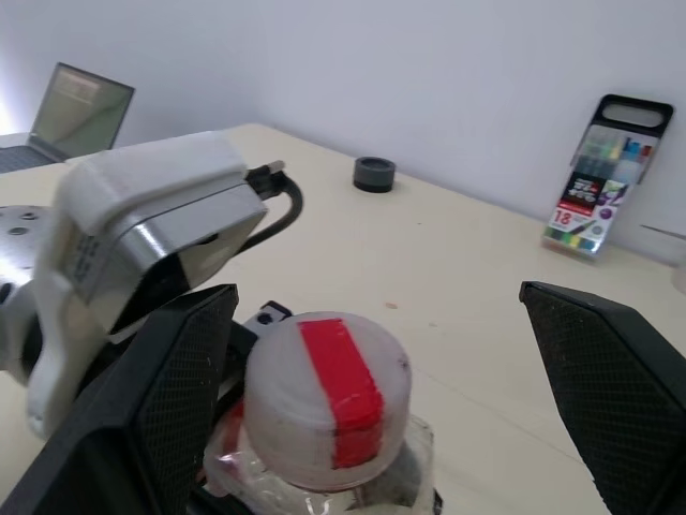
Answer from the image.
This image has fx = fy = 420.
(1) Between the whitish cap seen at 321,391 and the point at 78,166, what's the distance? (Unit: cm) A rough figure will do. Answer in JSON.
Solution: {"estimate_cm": 7}
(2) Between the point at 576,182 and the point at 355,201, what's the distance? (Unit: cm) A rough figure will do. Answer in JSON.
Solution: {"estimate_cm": 28}
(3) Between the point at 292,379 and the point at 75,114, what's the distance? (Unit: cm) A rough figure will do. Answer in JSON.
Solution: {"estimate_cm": 108}
